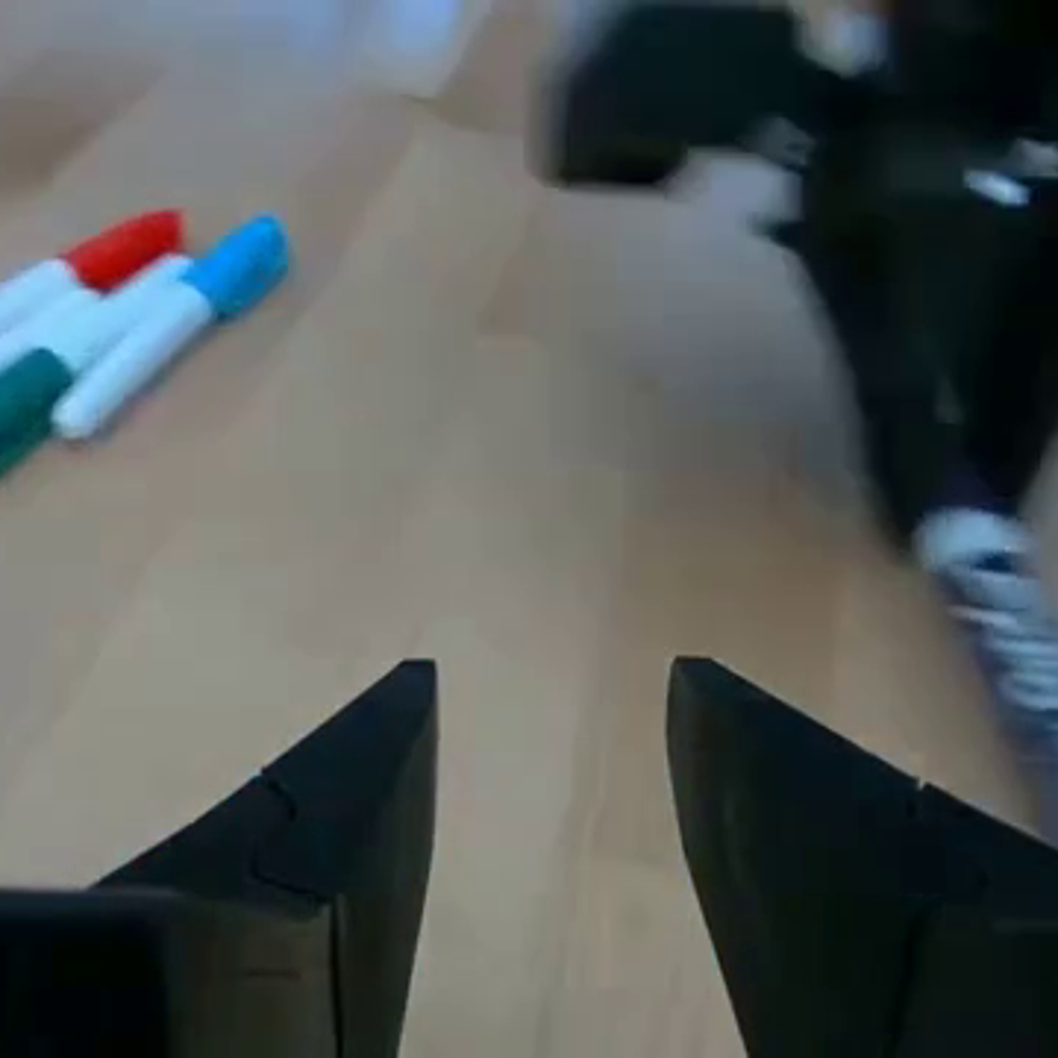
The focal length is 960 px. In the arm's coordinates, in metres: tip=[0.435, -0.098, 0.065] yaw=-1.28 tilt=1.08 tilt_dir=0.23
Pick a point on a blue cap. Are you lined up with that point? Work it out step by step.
Blue cap: at (242, 265)
Spot straight below the gripper: (451, 916)
Gap right in the picture ≈ -0.057 m
Gap up in the picture ≈ 0.159 m
Picture right, in the arm's axes = (cos(yaw), sin(yaw)) = (cos(-1.28), sin(-1.28)) = (0.287, -0.958)
Picture up, in the arm's axes = (-sin(yaw), cos(yaw)) = (0.958, 0.287)
Move = gap right · picture right + gap up · picture up = -0.057 · (0.287, -0.958) + 0.159 · (0.958, 0.287) = (0.136, 0.100) m
New position = tip + move = (0.435, -0.098) + (0.136, 0.100) = (0.571, 0.002) m
Distance to move = √(0.136² + 0.100²) = 0.169 m
Lined up (within 0.02 m)? 0.169 ≥ 0.02, so no
